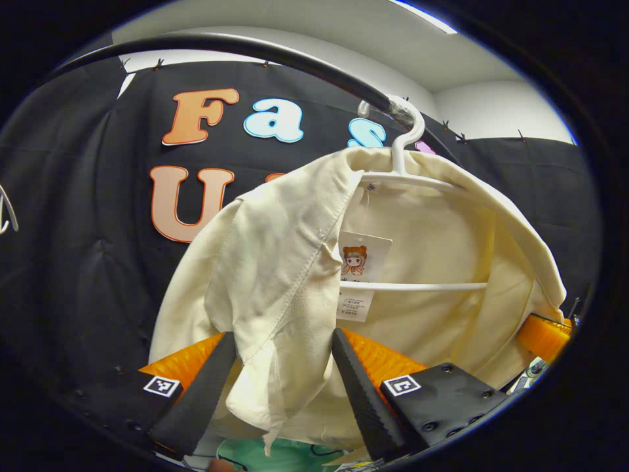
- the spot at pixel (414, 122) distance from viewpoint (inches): 6
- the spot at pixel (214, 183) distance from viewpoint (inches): 25
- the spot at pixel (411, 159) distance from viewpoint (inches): 6
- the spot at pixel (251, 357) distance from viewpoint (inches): 5
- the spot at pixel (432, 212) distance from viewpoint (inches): 7
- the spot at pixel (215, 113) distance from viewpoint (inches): 23
